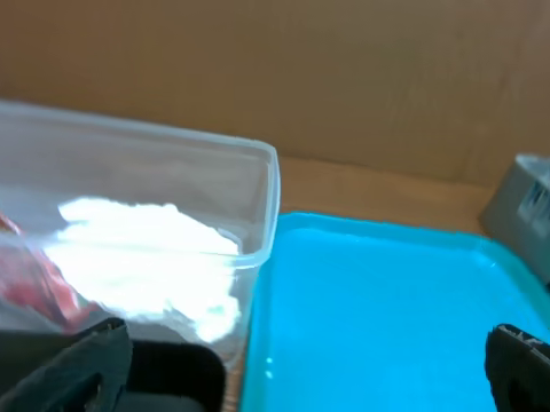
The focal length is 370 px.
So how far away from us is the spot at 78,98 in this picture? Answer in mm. Estimated at 602 millimeters.
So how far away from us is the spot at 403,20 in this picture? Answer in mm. Estimated at 496 millimeters.
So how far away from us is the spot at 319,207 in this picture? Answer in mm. Estimated at 484 millimeters.
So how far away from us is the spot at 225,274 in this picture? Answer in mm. Estimated at 219 millimeters.
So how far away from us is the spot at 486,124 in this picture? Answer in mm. Estimated at 570 millimeters.
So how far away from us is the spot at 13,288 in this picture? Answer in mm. Estimated at 264 millimeters.
